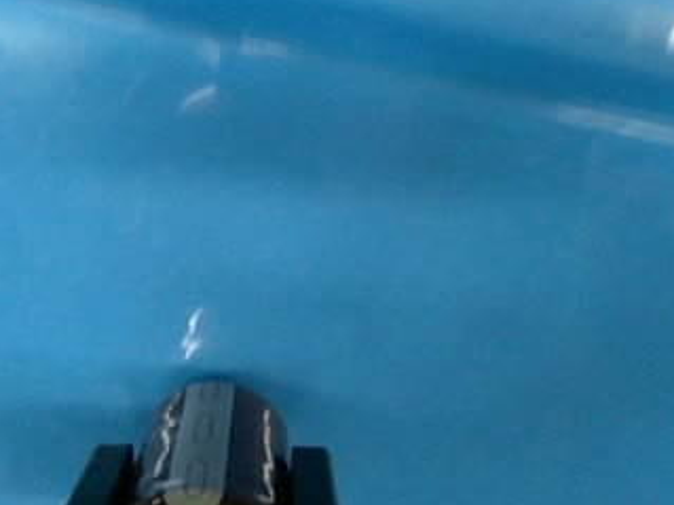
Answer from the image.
<question>Find the depth of the surface at column 227, row 53. A rough figure will do.</question>
<answer>Depth: 157 millimetres.</answer>
<question>How far off is the surface at column 36, row 121 from the surface at column 586, row 275? A rough figure will do.</question>
<answer>About 117 millimetres, straight-line.</answer>
<question>How far does the camera sit from the surface at column 269, row 398? A rough figure will do.</question>
<answer>176 millimetres, roughly.</answer>
<question>Say the depth of the surface at column 622, row 244. A rough figure will do.</question>
<answer>Maybe 175 millimetres.</answer>
<question>So how far away from us is the surface at column 36, row 121 in this picture? A rough figure will do.</question>
<answer>Its depth is about 156 millimetres.</answer>
<question>So how far away from us is the surface at column 586, row 275 in this picture? A rough figure will do.</question>
<answer>176 millimetres or so.</answer>
